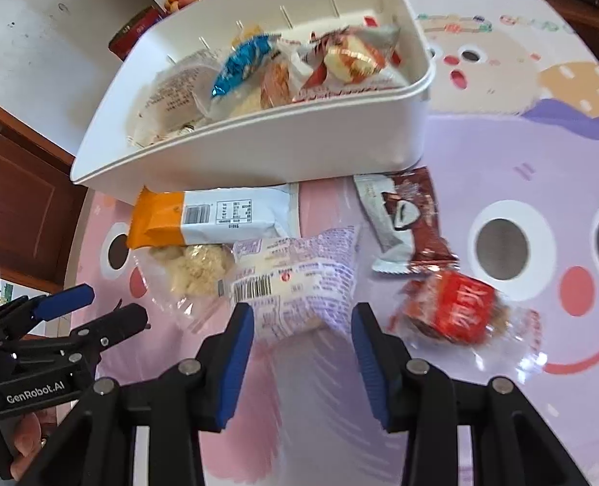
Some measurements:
Input: Please report the distance between the lens and pixel x=275, y=135. In millimeters, please.
Output: It's 155 mm away.
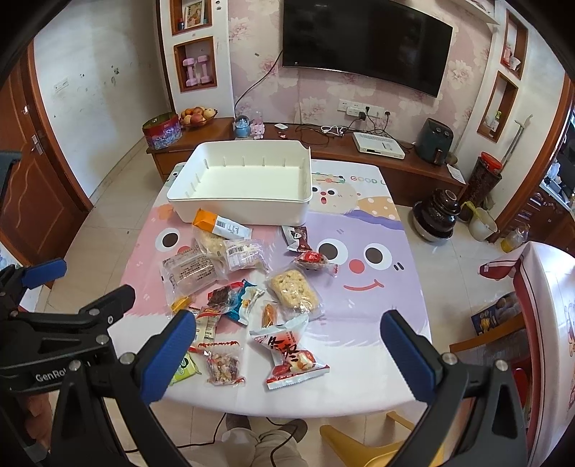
Input: Please report the distance between the lens and pixel x=261, y=197. In millimeters, please.
Output: It's 529 mm away.
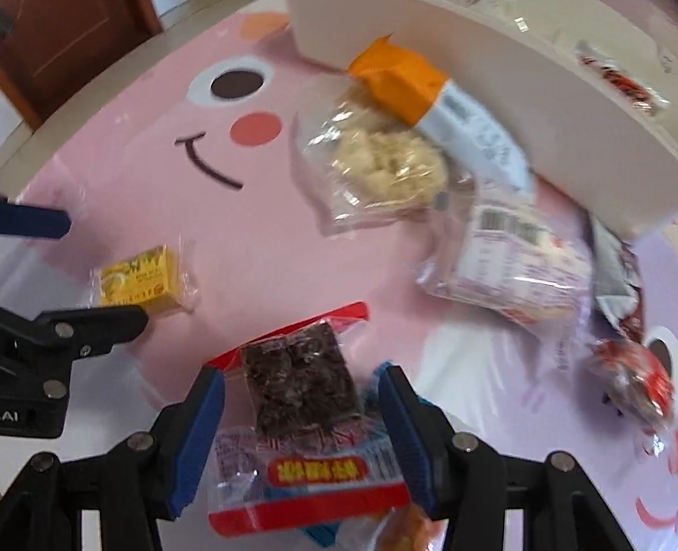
Input: Please report the distance between the lens and pixel x=384, y=550. In millimeters, please.
Output: It's 106 mm away.
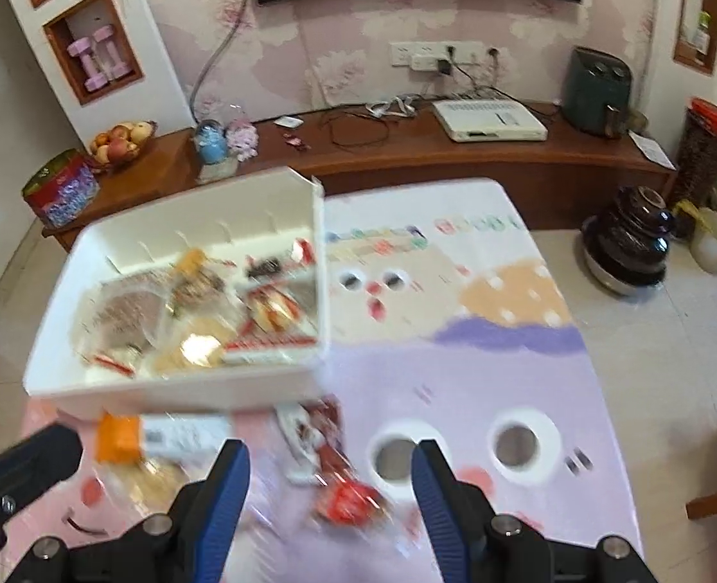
Input: Please report the distance between the lens and pixel x=440, y=157. In millimeters, please.
Output: It's 1093 mm away.
